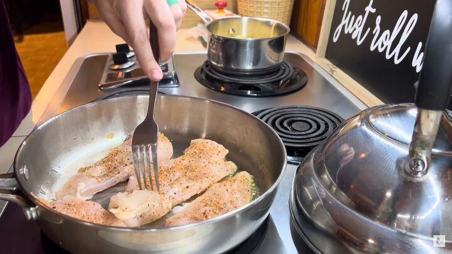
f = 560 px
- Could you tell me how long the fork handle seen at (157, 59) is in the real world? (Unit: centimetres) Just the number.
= 11.3
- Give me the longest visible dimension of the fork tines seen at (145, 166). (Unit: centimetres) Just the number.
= 5.5
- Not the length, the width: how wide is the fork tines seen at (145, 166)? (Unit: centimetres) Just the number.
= 2.8
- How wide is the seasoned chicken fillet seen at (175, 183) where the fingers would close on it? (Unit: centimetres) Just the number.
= 5.2
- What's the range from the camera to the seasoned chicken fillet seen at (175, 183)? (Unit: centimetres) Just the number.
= 66.9
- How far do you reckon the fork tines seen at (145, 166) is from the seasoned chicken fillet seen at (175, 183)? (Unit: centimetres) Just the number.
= 4.4
